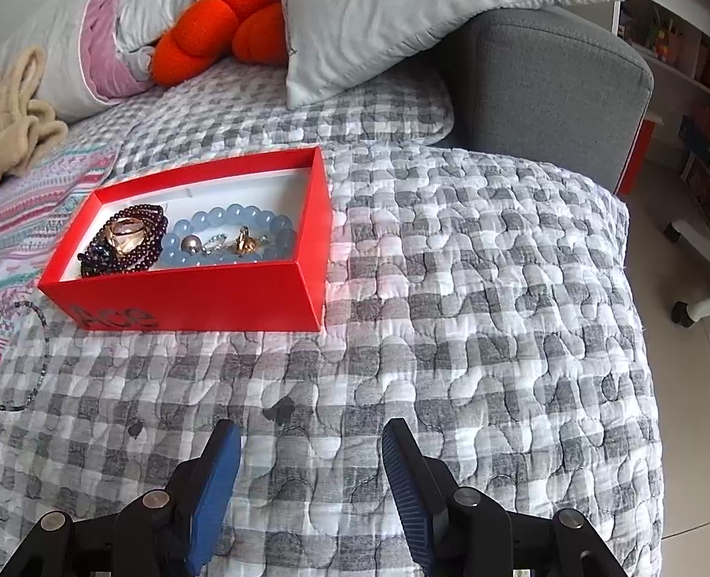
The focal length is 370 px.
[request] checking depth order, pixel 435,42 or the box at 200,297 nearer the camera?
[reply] box at 200,297
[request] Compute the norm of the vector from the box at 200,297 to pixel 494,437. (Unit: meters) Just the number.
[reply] 0.160
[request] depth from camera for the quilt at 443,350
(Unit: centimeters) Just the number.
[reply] 18.2
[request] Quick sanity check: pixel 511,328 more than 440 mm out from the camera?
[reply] No.
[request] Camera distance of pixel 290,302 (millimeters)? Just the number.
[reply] 174
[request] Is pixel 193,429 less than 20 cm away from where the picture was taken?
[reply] Yes.
